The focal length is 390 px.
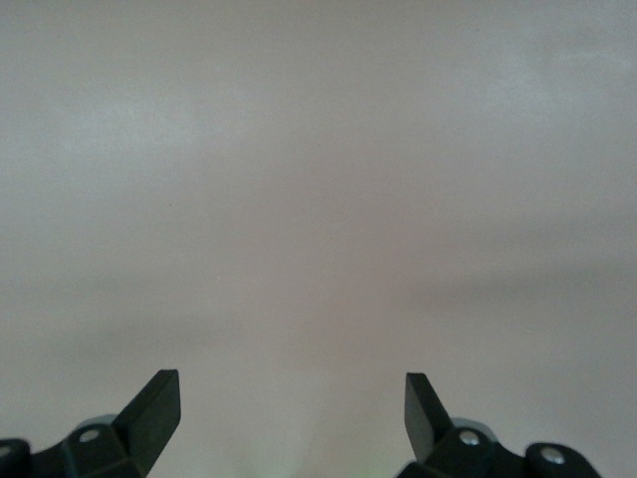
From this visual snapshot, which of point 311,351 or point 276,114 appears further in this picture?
point 311,351

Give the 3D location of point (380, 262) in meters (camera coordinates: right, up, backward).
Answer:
(0.084, -0.031, -0.547)

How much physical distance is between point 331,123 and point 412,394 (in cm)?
42.9

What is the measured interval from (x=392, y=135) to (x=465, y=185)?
11.9 centimetres

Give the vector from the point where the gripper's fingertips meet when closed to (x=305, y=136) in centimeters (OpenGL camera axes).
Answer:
(-1.1, 19.8, -35.1)

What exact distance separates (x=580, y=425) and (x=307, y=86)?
645 millimetres

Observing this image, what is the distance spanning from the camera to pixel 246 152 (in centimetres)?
52.3

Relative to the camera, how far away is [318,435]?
61.2cm

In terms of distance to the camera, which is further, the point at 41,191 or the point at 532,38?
the point at 41,191

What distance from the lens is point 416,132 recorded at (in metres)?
0.507

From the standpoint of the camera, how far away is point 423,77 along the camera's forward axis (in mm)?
491

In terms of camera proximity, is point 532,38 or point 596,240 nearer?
point 532,38

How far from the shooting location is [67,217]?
0.553 metres

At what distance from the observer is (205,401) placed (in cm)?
61.0

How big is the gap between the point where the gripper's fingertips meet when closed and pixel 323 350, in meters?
0.430

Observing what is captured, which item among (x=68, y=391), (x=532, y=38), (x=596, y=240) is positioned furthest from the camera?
(x=68, y=391)

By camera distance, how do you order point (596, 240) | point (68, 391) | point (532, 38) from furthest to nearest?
point (68, 391), point (596, 240), point (532, 38)

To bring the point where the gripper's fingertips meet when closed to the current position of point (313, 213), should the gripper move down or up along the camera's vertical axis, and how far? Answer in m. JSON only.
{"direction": "up", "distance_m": 0.097}

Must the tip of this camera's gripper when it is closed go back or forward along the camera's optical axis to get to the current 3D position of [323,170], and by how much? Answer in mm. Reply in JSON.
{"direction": "forward", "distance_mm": 359}

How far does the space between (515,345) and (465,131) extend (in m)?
0.317

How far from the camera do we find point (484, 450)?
9.9cm

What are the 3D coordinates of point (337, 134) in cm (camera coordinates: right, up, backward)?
(2.2, 14.0, -51.2)

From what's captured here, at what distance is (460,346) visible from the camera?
22.35 inches

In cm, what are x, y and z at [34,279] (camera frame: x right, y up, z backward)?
(-43.3, -5.9, -57.6)

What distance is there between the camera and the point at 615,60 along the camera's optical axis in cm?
47.7

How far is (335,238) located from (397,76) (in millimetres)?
228

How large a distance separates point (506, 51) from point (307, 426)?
1.989 feet
